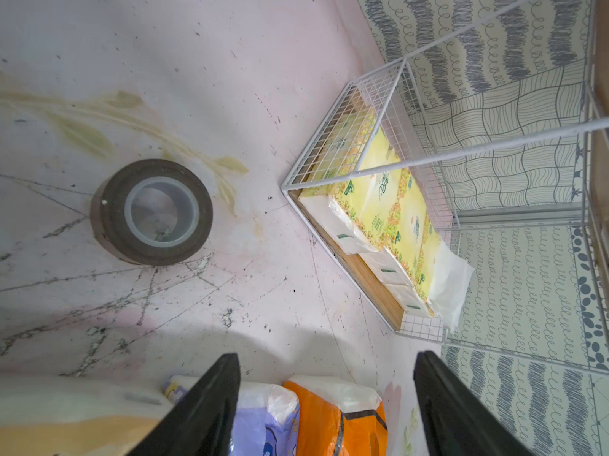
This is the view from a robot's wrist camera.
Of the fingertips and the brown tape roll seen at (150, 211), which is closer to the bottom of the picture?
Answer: The fingertips.
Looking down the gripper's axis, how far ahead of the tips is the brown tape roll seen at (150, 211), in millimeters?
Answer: About 80 mm.
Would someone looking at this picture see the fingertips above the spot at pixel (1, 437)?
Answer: Yes.
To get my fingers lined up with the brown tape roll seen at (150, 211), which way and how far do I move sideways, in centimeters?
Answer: Left: 10.8 cm.
